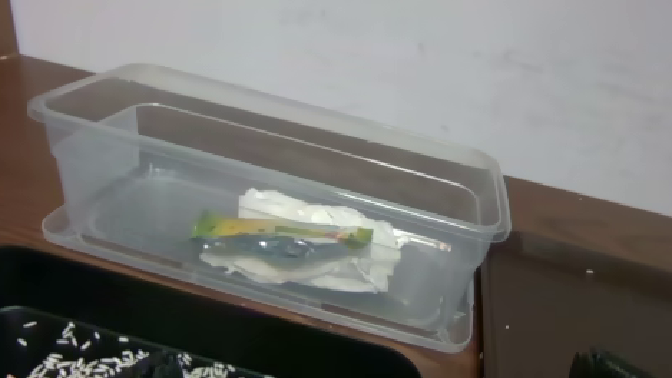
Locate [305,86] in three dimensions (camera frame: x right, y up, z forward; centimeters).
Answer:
(-3.8, 13.3, 61.7)

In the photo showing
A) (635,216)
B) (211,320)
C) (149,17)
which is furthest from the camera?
(149,17)

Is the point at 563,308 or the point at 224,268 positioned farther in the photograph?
the point at 563,308

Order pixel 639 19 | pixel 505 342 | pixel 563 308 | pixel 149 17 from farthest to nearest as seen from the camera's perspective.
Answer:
pixel 149 17 → pixel 639 19 → pixel 563 308 → pixel 505 342

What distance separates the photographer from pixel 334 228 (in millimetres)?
306

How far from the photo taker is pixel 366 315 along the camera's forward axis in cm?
33.7

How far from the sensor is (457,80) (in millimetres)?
572

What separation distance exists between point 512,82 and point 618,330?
0.32m

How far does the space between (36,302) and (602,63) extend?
0.59 meters

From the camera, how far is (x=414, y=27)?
556 mm

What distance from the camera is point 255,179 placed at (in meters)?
0.29

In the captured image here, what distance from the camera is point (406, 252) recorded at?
303mm

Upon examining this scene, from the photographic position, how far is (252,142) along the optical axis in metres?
0.43

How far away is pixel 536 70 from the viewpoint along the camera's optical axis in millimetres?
546

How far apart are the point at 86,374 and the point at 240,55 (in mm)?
447

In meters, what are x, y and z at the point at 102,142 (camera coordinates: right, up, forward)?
(-0.148, 0.029, 0.310)

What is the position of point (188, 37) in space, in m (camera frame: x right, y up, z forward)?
(-0.187, 0.193, 0.622)

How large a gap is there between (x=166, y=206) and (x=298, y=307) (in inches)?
4.55

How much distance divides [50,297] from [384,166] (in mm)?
258

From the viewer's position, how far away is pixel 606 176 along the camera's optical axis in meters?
0.58

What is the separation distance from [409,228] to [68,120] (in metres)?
0.22

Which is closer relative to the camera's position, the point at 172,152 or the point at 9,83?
the point at 172,152

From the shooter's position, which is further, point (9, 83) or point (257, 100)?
point (9, 83)
